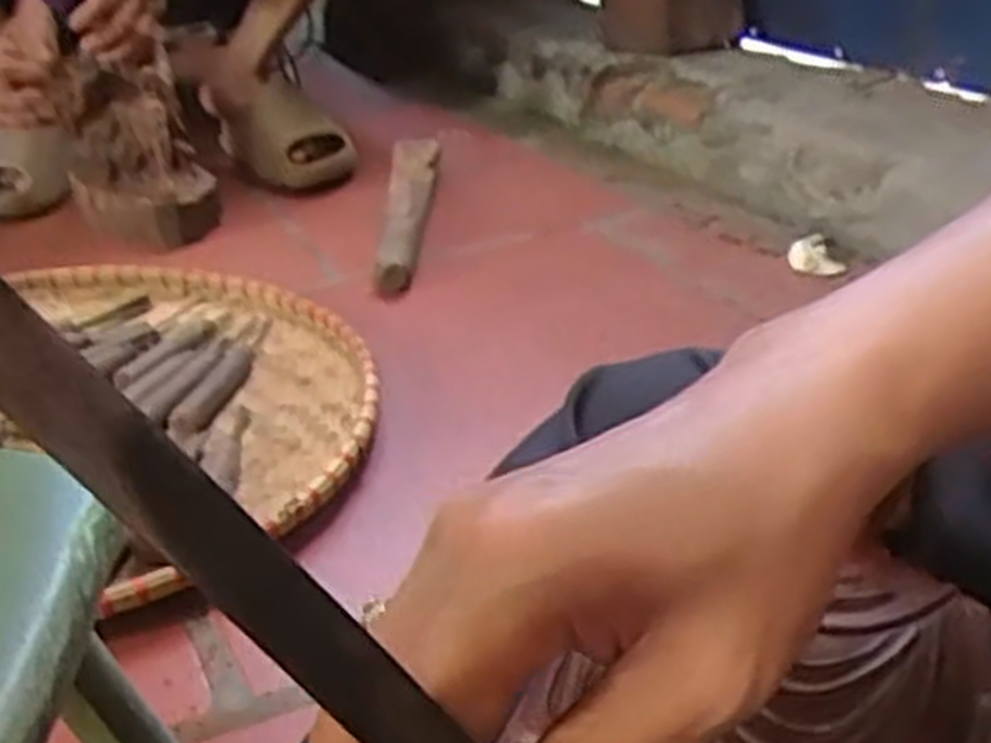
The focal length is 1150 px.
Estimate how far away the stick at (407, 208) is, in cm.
110.7
